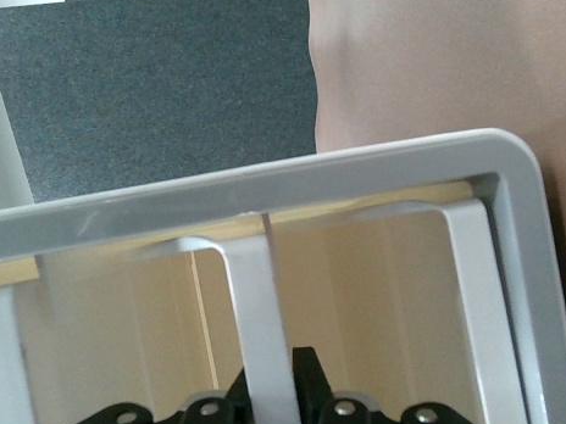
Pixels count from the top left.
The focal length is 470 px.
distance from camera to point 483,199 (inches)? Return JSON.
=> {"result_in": 5.4}
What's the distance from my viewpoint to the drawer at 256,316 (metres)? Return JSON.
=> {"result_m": 0.128}
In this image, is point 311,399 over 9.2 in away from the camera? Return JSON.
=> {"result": false}
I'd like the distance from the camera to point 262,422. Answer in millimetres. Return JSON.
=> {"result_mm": 128}
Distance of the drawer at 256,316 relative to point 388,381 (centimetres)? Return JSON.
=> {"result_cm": 8.5}
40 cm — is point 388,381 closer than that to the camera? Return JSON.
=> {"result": true}
